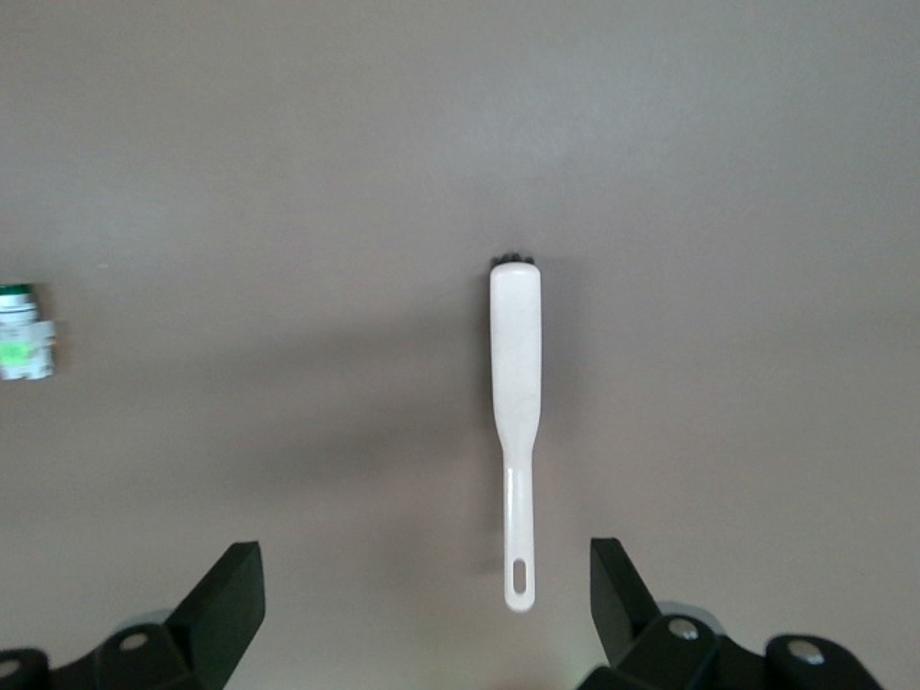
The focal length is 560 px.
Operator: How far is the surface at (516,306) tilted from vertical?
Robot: 88°
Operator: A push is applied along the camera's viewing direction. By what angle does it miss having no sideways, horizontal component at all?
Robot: 14°
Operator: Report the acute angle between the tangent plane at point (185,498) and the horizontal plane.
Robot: 0°
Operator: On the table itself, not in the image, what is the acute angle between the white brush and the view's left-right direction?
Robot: 88°
